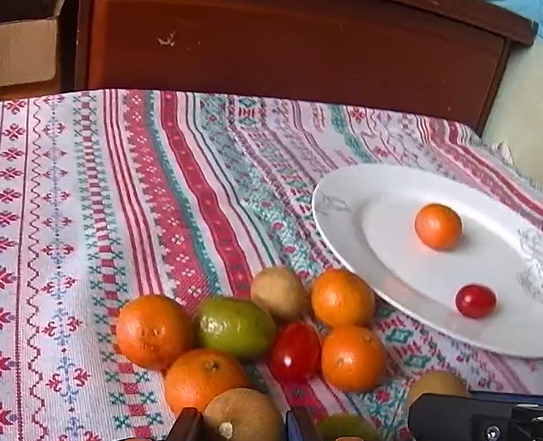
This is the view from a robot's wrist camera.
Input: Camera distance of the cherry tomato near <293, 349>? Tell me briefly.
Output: The depth is 21.2 centimetres.
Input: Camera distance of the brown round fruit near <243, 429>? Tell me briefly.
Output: The depth is 13.4 centimetres.
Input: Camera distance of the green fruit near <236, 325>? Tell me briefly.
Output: The depth is 20.9 centimetres.
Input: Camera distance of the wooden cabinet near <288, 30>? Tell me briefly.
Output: The depth is 43.9 centimetres.
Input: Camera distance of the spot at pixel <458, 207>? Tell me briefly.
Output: The depth is 38.9 centimetres.
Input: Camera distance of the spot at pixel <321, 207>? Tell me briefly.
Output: The depth is 32.0 centimetres.
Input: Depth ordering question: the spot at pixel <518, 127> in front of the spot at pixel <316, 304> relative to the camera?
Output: No.
